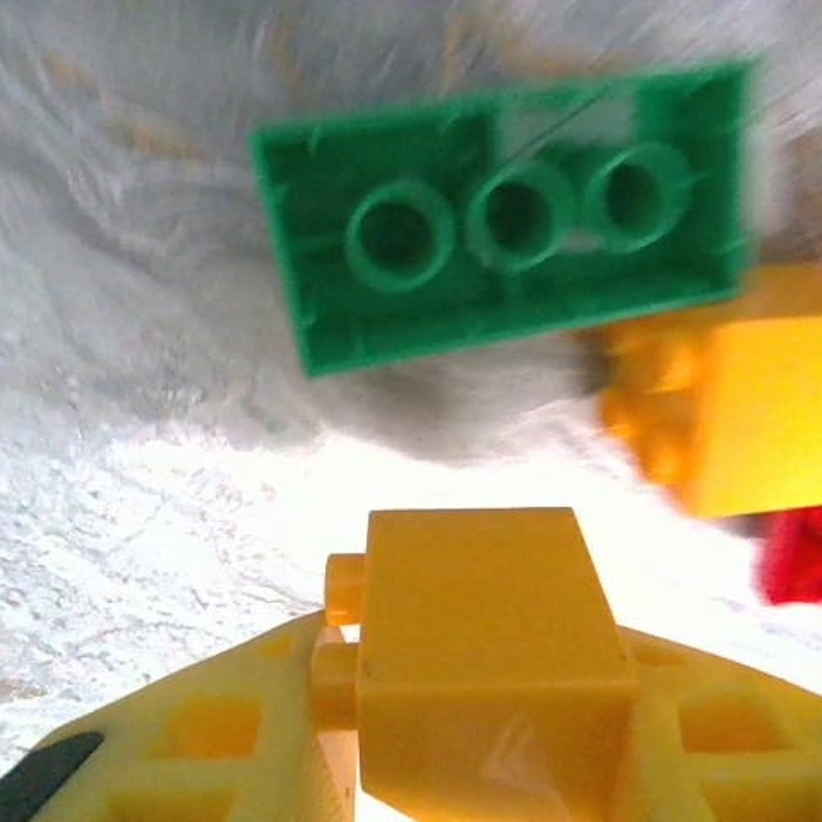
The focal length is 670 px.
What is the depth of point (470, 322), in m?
0.094
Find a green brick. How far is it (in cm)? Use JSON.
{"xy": [451, 223], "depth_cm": 8.9}
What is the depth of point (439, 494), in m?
0.129
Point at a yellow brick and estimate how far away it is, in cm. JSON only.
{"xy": [793, 394], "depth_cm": 9.6}
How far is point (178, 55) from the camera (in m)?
0.092
